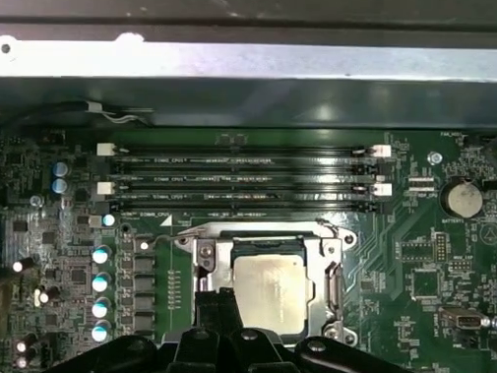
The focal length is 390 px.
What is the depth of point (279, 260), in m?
0.211
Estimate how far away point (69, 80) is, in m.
0.076
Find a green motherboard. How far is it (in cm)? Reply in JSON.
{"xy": [97, 205], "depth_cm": 20.2}
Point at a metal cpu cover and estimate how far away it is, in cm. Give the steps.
Location: (280, 268)
Edges: (194, 283), (341, 283)
Span in pixels = 341 - 194 = 147 px
Real span ≈ 8.2 cm
Depth = focal length × real span / span in pixels = 390 × 8.2 / 147 = 21.8 cm
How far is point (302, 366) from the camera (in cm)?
10.3
